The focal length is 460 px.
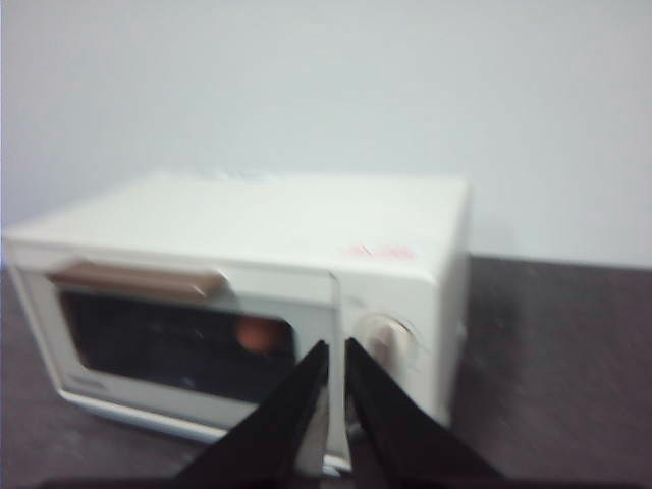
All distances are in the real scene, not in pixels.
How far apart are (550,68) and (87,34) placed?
0.712m

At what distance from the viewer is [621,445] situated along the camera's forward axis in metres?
0.393

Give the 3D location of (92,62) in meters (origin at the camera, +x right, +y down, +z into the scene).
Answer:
(-0.404, -0.302, 0.771)

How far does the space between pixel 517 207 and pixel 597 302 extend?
0.576 ft

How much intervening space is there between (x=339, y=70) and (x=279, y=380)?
1.614 ft

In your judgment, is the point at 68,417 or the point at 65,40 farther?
the point at 65,40

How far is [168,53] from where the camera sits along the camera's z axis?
0.732 meters

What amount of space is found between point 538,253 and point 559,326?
0.188m

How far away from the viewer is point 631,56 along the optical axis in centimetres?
57.8

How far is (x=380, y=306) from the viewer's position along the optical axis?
0.282 m

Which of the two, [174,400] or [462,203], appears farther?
[174,400]

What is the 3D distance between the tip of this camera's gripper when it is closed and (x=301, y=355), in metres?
0.210

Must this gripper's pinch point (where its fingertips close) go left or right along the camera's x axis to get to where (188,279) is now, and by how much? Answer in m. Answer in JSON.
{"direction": "left", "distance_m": 0.098}

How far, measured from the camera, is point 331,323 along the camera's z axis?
302mm

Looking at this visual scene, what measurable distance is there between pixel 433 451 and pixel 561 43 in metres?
0.659

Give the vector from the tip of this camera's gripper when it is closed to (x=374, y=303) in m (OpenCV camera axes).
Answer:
(0.024, 0.007, 0.159)

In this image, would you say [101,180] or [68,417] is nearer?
[68,417]

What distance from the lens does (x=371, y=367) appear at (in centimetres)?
10.2

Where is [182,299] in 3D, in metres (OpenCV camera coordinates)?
(-0.100, 0.037, 0.304)

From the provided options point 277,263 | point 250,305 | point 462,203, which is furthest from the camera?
point 462,203

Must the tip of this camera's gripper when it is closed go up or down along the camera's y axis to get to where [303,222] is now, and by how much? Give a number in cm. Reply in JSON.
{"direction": "up", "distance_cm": 4.6}

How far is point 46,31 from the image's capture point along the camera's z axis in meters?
0.768

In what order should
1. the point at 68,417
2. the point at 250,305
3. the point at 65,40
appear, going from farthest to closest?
the point at 65,40
the point at 68,417
the point at 250,305

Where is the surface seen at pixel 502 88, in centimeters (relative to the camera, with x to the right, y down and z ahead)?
(23.1, -21.3, 63.4)

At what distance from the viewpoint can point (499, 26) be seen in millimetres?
605

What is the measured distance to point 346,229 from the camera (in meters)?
0.336

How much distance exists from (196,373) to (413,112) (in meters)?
0.465
